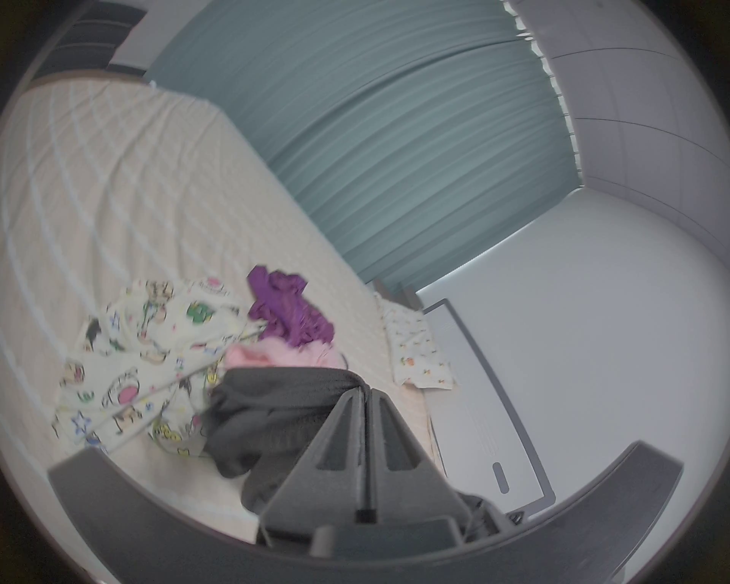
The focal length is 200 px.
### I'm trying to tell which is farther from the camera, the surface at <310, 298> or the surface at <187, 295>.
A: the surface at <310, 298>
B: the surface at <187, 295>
A

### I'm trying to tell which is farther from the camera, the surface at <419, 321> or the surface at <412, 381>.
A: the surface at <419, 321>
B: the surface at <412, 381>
A

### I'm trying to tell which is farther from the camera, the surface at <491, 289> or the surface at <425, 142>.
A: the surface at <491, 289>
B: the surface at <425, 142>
A

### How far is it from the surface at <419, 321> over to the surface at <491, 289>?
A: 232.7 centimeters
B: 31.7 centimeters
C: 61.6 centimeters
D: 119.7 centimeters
C

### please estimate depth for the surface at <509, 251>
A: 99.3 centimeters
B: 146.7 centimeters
B

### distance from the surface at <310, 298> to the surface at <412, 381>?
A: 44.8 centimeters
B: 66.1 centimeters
B

